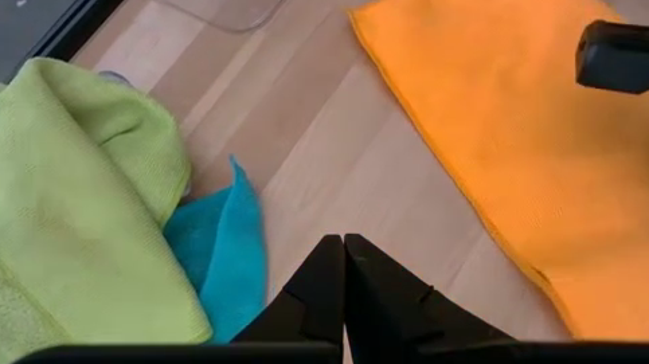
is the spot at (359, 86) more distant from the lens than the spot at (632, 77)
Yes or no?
yes

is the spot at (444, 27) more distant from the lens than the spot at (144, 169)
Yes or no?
yes

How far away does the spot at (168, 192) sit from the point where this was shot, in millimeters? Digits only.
285

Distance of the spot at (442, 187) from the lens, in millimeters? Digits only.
295

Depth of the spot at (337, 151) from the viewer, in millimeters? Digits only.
315

